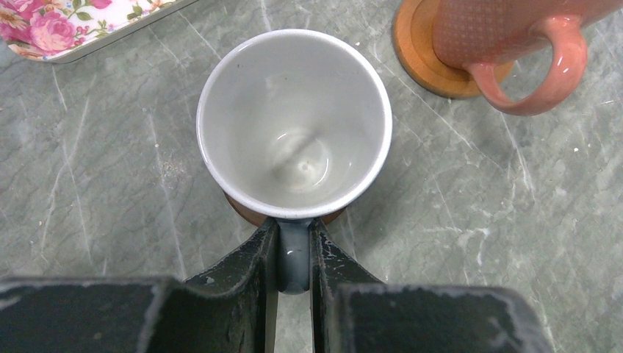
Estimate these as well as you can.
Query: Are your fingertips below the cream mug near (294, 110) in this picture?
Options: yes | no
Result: yes
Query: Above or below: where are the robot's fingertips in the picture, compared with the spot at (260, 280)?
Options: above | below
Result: above
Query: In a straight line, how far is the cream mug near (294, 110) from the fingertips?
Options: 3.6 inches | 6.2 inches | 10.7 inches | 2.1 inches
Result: 2.1 inches
